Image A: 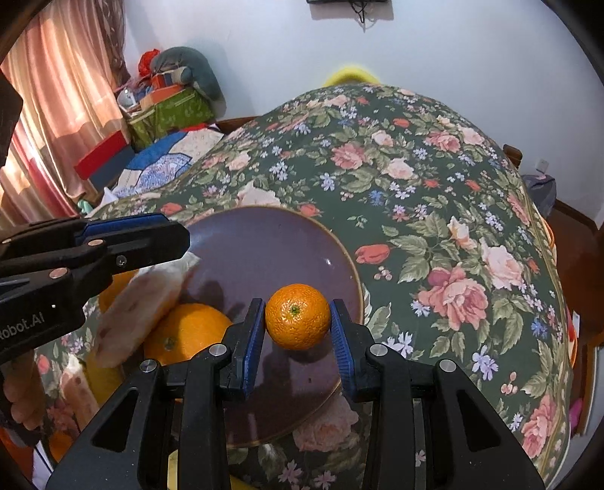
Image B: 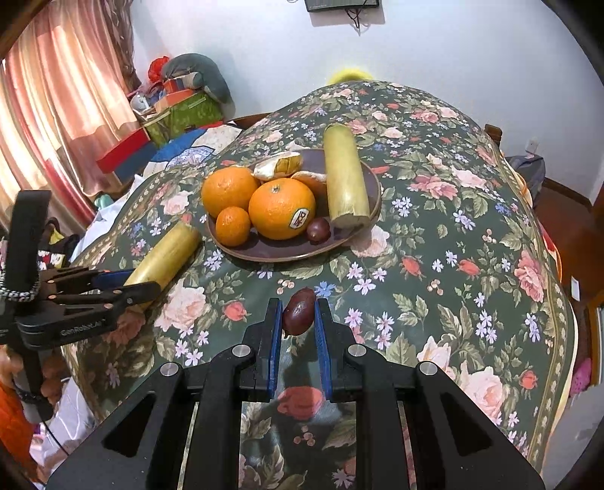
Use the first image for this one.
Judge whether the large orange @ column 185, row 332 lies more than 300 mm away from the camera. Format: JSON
{"value": false}

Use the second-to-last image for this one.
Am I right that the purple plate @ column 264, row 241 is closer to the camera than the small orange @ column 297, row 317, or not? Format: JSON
{"value": false}

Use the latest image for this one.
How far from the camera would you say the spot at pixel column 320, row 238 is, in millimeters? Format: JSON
{"value_mm": 199}

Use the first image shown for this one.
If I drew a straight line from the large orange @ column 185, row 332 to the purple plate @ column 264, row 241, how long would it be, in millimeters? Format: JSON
{"value_mm": 104}

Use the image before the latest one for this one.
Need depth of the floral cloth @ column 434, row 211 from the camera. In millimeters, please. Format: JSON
{"value_mm": 196}

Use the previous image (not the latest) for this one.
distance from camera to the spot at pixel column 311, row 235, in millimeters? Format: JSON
{"value_mm": 179}

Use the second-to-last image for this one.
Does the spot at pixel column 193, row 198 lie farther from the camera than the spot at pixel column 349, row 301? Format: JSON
{"value": true}

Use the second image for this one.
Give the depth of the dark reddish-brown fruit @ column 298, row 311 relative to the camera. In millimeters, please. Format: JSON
{"value_mm": 114}

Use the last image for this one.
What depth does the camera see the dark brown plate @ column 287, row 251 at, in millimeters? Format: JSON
{"value_mm": 207}

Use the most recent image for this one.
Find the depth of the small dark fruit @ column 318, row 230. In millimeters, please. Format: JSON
{"value_mm": 197}

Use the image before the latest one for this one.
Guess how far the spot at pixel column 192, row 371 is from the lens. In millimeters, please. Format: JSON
{"value_mm": 64}

